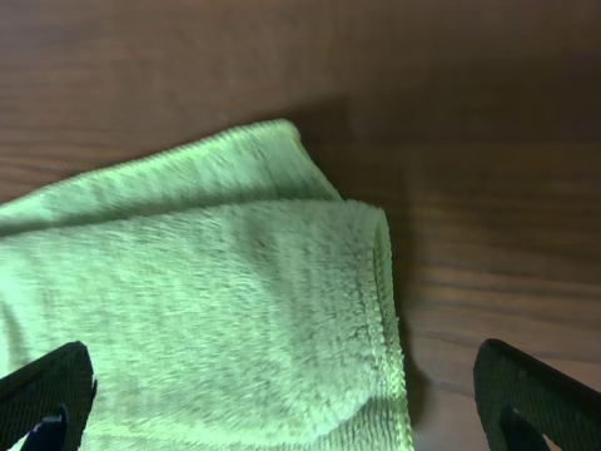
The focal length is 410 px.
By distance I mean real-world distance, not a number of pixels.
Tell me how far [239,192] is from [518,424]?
0.11 metres

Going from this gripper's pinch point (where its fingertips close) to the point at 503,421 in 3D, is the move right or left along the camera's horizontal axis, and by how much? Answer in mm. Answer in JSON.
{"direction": "right", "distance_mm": 48}

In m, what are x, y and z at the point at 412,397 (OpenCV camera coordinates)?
(0.038, 0.059, 0.142)

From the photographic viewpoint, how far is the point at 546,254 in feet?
0.43

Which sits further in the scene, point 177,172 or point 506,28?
point 177,172

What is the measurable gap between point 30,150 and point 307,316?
0.15 metres

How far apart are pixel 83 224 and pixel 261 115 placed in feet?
0.30

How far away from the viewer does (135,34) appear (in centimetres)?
16.2

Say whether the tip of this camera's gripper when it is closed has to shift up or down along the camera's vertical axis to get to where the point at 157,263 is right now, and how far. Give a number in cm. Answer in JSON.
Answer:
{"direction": "up", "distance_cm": 2.0}

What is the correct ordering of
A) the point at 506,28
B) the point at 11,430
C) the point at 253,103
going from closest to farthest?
the point at 11,430 < the point at 506,28 < the point at 253,103

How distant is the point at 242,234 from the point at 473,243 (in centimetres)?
7.7

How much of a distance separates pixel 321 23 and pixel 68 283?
142mm

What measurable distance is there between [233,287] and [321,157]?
0.183 feet

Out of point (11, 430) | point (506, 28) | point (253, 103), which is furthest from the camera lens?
point (253, 103)

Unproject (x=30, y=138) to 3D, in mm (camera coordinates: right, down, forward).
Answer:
(-124, -40, 177)

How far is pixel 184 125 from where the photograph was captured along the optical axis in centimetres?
15.9

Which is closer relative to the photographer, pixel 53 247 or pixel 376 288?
pixel 376 288

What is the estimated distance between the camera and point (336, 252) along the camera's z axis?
0.13 meters

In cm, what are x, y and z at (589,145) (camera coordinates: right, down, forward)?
(8.7, -2.4, 12.7)

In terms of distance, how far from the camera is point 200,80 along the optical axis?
6.15 inches

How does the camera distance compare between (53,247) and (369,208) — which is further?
(53,247)

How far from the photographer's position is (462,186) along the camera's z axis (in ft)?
0.45

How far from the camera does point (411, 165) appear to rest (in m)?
0.14

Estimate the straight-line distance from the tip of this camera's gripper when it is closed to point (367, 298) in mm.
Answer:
47

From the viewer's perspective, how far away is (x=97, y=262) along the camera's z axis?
6.18 inches

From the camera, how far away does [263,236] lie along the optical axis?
138 mm

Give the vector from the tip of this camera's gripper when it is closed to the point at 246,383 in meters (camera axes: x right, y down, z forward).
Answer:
(-0.014, 0.022, 0.050)
